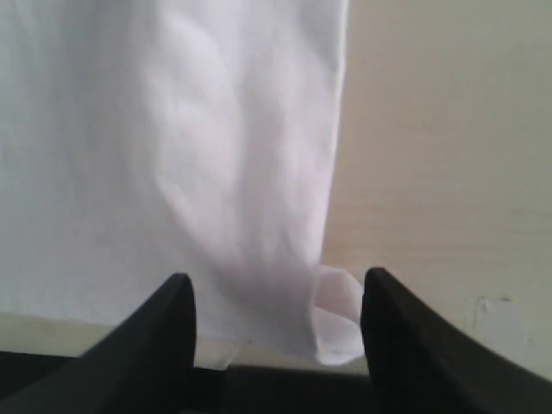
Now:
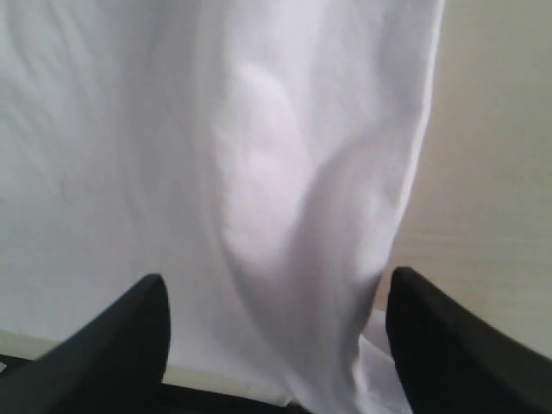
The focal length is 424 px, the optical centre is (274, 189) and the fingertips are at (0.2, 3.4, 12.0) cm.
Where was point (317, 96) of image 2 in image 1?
[244, 49]
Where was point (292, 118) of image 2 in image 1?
[222, 72]
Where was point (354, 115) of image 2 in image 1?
[279, 69]
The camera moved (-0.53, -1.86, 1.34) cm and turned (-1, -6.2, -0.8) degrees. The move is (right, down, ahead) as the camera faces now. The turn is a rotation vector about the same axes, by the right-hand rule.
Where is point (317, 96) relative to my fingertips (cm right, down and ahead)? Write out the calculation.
In image 1: (244, 49)
Lens distortion: small
With the camera's turn undone = (244, 49) rotated by (1, 6.2, 0.8) degrees = (292, 41)
Shift in y = 41 − 96 = -55 px
Pixels from centre = 41 − 189 = -148 px
Depth = (focal length × move down − pixels from centre × move ahead) ÷ shift = (424 × (-1.86) − (-148) × 1.34) ÷ (-55) = (-788.64 − (-198.32)) ÷ (-55) = -590.32 ÷ (-55) = 10.7 cm
Right of the camera = (x − centre x) × depth ÷ focal length = (317 − 274) × 10.7 ÷ 424 = 1.1 cm
Down from the camera = (y − centre y) × depth ÷ focal length = (96 − 189) × 10.7 ÷ 424 = -2.3 cm
From the fingertips = (right, down, depth) − fingertips = (1.1, -2.3, 10.7) − (0.2, 3.4, 12.0) = (0.9, -5.7, -1.3) cm
If I closed now, would that point be between the fingertips? no
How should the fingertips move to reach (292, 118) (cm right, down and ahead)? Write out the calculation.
In image 1: (222, 72)
Lens distortion: small
With the camera's turn undone = (222, 72) rotated by (1, 6.2, 0.8) degrees = (270, 64)
Shift in y = 64 − 118 = -54 px
Pixels from centre = 64 − 189 = -125 px
Depth = (focal length × move down − pixels from centre × move ahead) ÷ shift = (424 × (-1.86) − (-125) × 1.34) ÷ (-54) = (-788.64 − (-167.5)) ÷ (-54) = -621.14 ÷ (-54) = 11.5 cm
Right of the camera = (x − centre x) × depth ÷ focal length = (292 − 274) × 11.5 ÷ 424 = 0.5 cm
Down from the camera = (y − centre y) × depth ÷ focal length = (118 − 189) × 11.5 ÷ 424 = -1.9 cm
From the fingertips = (right, down, depth) − fingertips = (0.5, -1.9, 11.5) − (0.2, 3.4, 12.0) = (0.3, -5.3, -0.5) cm
If I closed now, would that point be between the fingertips? no
